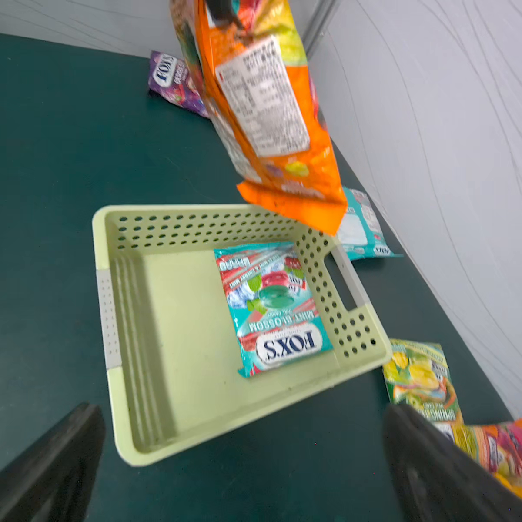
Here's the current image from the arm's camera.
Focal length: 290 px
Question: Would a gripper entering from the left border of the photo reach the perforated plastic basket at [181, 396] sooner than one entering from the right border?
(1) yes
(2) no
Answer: (1) yes

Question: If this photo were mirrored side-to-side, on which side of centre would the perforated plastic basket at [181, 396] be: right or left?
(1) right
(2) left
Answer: (1) right

